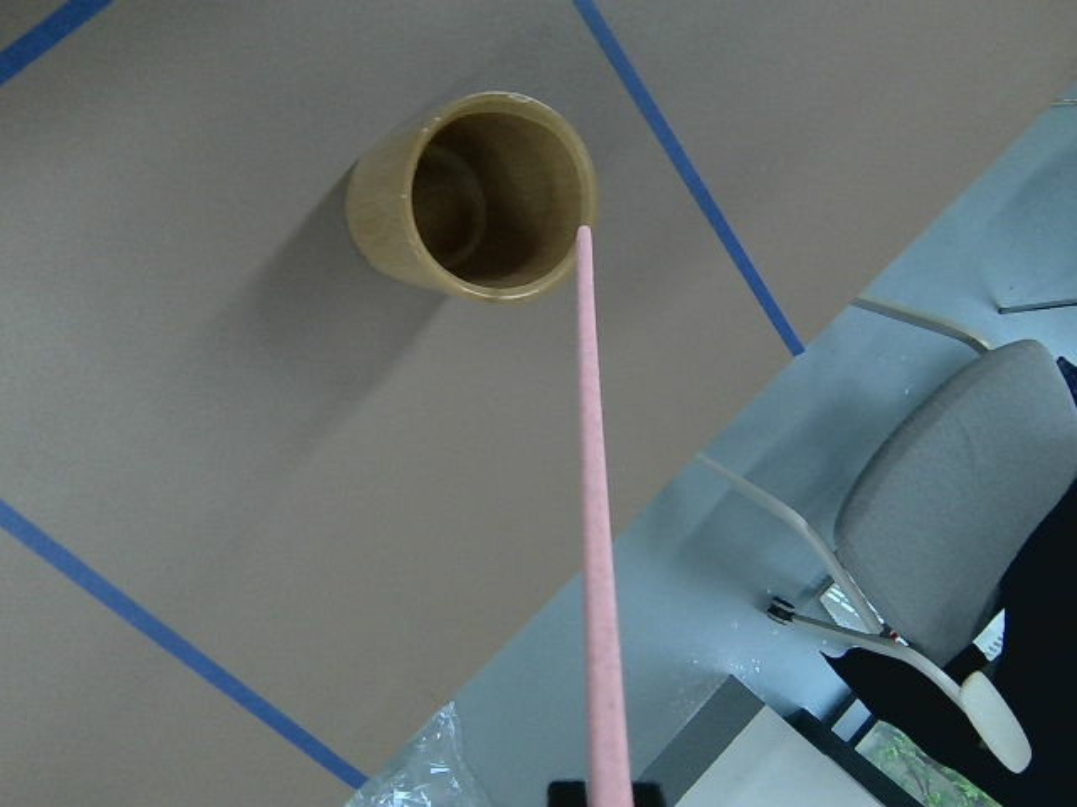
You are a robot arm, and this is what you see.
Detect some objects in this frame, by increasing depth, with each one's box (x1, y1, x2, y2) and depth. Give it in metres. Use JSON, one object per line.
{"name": "tan cup", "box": [345, 92, 597, 301], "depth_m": 0.421}
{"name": "gray chair", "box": [698, 301, 1077, 772], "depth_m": 1.235}

